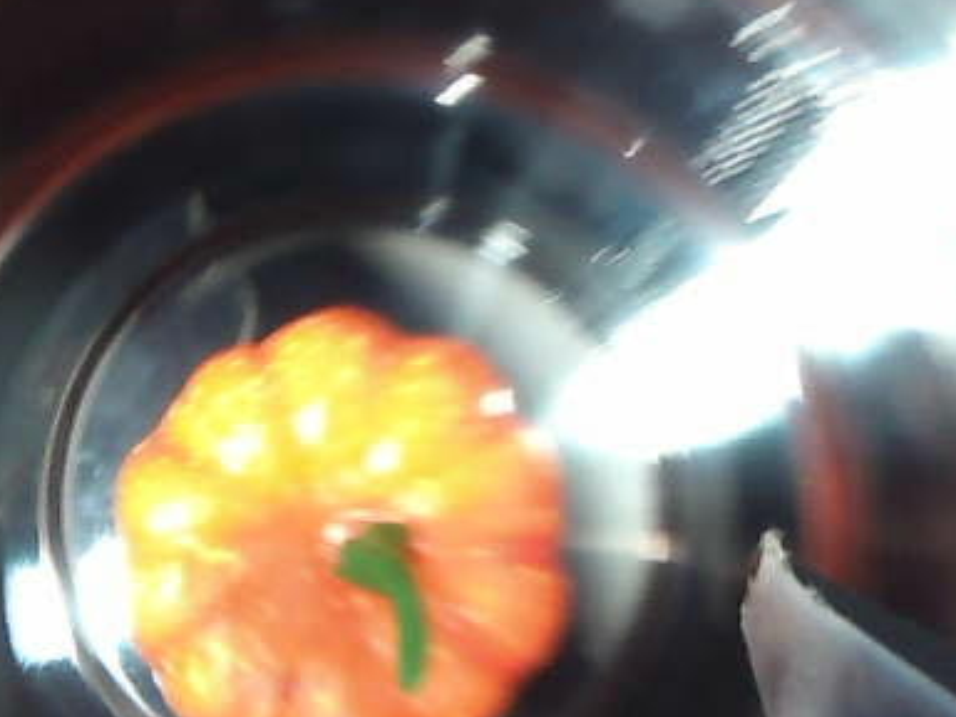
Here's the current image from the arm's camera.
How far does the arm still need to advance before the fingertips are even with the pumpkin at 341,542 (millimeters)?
53
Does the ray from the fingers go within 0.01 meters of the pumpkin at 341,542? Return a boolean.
False
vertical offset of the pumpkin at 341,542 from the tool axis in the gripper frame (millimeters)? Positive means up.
-26
